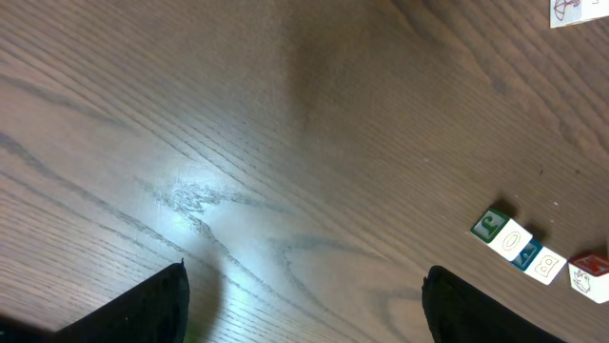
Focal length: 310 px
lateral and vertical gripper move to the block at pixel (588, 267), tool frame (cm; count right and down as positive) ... +28, +14
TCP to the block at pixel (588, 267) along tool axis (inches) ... 6
